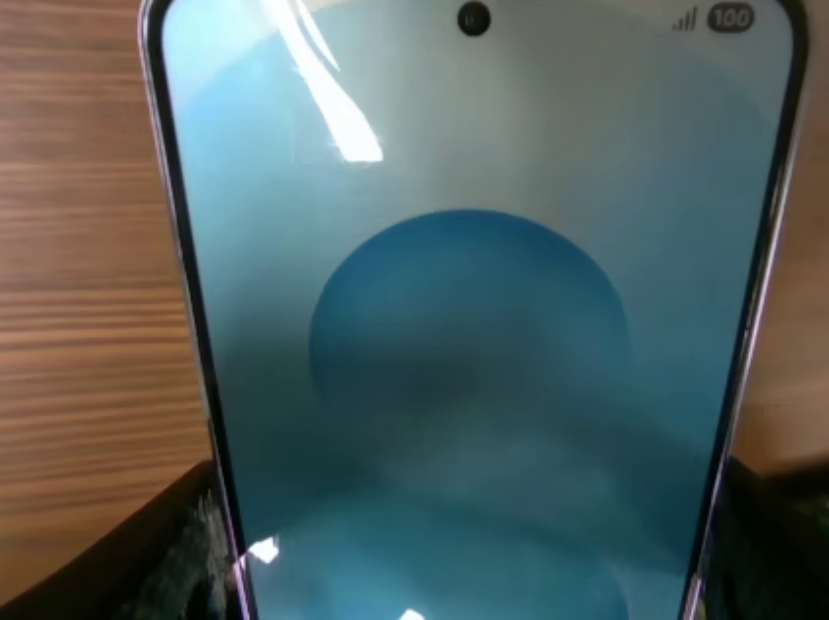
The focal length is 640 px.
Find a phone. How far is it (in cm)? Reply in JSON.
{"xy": [476, 152], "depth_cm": 6.9}
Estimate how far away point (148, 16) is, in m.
0.065
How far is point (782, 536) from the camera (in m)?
0.074
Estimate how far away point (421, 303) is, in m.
0.077
